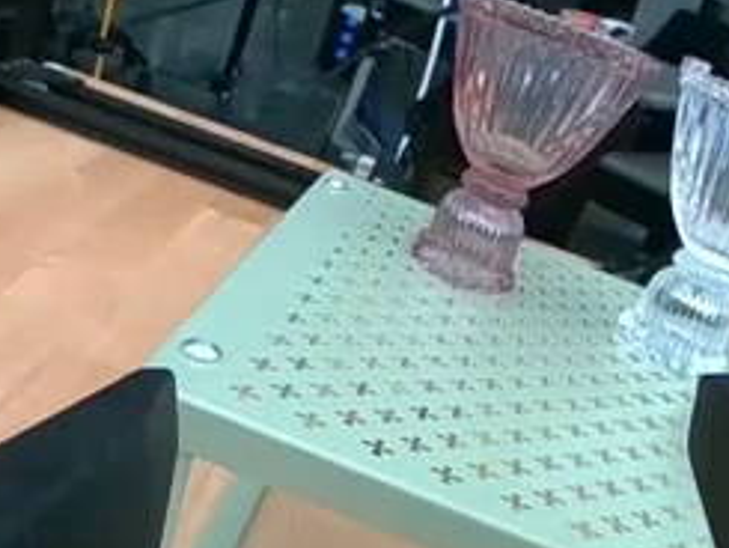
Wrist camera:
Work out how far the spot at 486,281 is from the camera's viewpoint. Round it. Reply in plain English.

Depth: 33 centimeters.

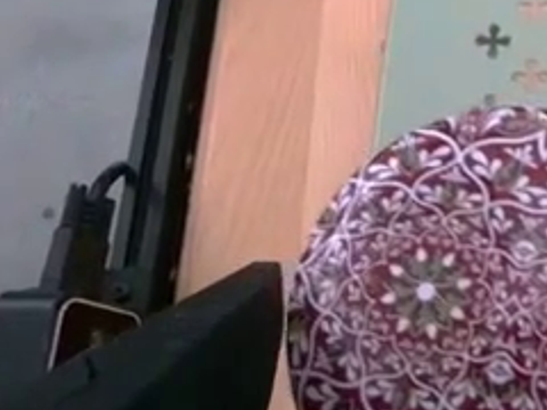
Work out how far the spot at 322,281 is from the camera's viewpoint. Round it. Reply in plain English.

Depth: 10 centimeters.

